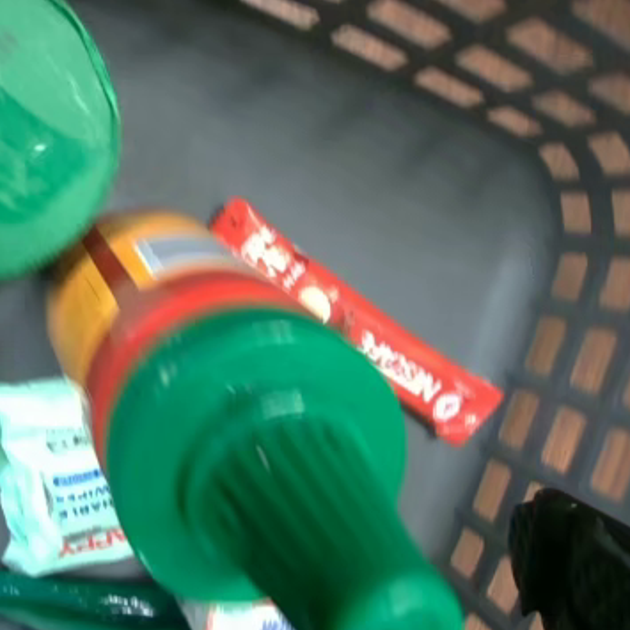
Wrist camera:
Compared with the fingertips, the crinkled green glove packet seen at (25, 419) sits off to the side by 3 in to the left.
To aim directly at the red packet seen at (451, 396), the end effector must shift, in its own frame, down.
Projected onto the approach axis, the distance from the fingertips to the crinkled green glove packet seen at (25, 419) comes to 3 in.
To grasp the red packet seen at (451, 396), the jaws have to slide right.
